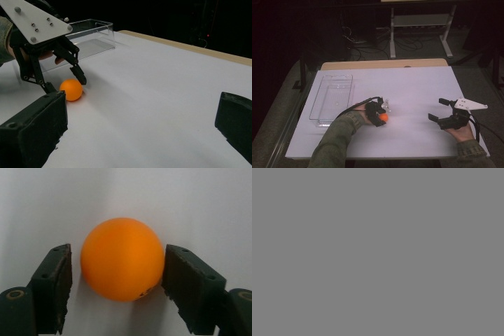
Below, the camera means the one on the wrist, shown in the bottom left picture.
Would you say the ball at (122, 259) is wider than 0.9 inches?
Yes.
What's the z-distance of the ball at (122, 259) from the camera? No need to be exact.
3 inches.
